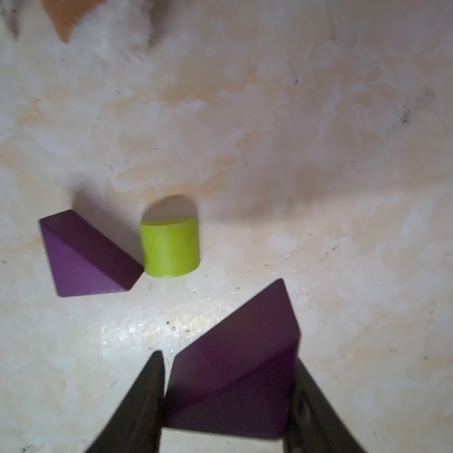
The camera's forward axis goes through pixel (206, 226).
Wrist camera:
Input: Locate the lime-green stub in 3D relative to the camera. Output x, y, z in mm, where the axes are x forward, y right, z down.
Output: (146, -23, 13)
Input: Hey, could you tell me where the outer purple triangle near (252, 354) sits relative to the gripper camera? Give me x, y, z in mm, with the axes defined as x forward, y right, z down.
Output: (83, 13, 39)
